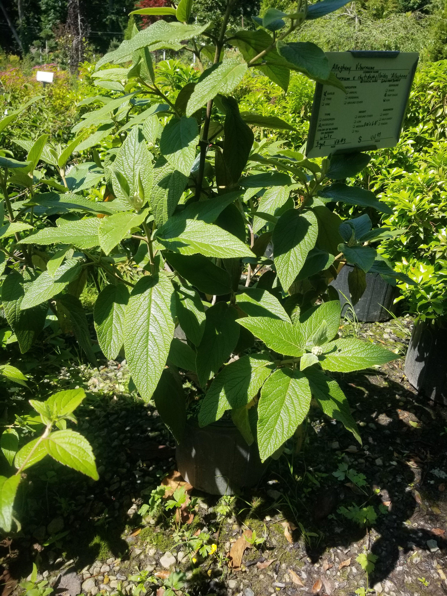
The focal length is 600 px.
How far are the black plastic nursery pot at (217,459) and the plant stem at (35,447) from each other in metres? 0.65 meters
Report the depth value at the surface at (371,447). In metres, please. 1.69 meters
What's the camera depth reading for the dried brown leaf at (239,550) in metres? 1.36 meters
which one closer to camera, the white plant label at (362,102) or the plant stem at (35,447)? The plant stem
the depth at the black plastic nursery pot at (217,459) in metres? 1.42 meters
